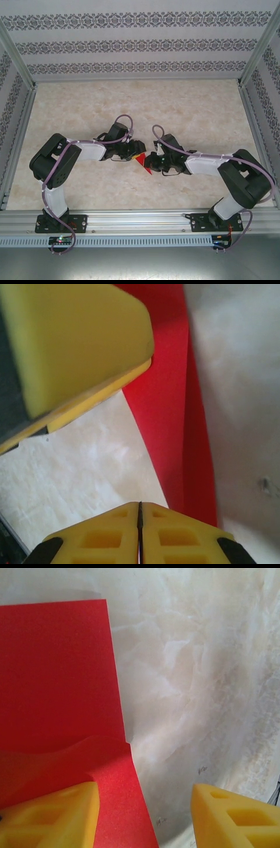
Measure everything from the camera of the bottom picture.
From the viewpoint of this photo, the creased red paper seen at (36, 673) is 68 millimeters away.
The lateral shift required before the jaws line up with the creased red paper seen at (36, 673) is 32 millimeters left.
